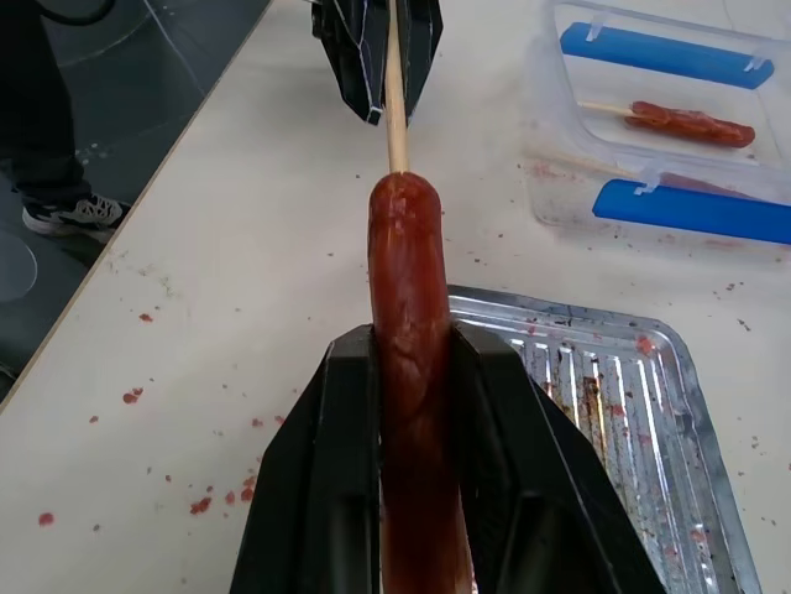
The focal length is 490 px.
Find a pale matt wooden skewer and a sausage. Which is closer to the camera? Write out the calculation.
Pale matt wooden skewer: at (393, 81), depth ≈ 12.2 cm
Sausage: at (698, 126), depth ≈ 34.3 cm
Compare the depths: 12.2 < 34.3
Closer to the camera: pale matt wooden skewer
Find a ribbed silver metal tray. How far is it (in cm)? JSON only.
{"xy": [616, 370], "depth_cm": 23.3}
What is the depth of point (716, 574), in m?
0.188
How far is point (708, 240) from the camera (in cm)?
29.4
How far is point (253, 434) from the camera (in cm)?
19.6
